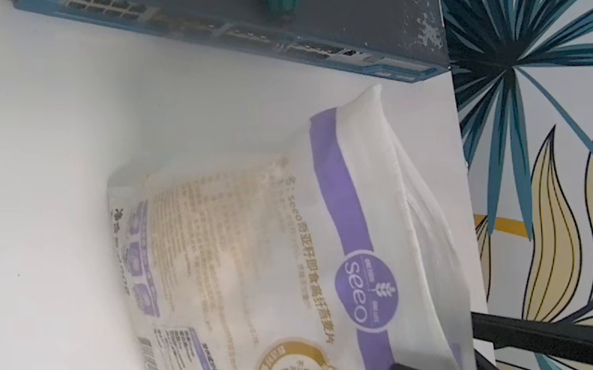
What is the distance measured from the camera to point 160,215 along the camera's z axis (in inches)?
10.84

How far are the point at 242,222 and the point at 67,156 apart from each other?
15.2cm

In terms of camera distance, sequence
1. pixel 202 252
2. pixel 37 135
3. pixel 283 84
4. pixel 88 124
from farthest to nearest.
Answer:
1. pixel 283 84
2. pixel 88 124
3. pixel 37 135
4. pixel 202 252

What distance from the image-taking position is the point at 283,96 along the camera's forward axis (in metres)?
0.475

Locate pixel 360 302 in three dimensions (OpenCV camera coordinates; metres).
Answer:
(0.023, 0.045, 0.222)

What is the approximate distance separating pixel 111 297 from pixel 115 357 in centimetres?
3.7

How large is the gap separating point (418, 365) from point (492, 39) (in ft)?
1.859

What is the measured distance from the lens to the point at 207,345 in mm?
256

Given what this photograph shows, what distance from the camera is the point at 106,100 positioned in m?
0.346

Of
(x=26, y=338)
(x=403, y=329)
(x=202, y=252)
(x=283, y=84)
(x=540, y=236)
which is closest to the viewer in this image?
(x=403, y=329)

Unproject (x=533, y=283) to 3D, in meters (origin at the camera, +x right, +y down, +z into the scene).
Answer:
(0.254, 0.103, 0.671)

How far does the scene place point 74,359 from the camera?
0.305m

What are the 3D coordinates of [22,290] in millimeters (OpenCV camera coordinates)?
(-171, 63, 286)

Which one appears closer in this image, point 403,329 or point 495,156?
point 403,329

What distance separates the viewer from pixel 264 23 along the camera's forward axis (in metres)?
0.409

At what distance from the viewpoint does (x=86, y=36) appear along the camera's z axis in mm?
341

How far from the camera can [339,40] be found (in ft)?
1.550

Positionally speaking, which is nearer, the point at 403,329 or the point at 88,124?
the point at 403,329

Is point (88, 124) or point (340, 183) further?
point (88, 124)

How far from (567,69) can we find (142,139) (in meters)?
0.492

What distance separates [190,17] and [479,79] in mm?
450

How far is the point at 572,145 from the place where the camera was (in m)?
0.641

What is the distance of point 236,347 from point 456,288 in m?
0.099
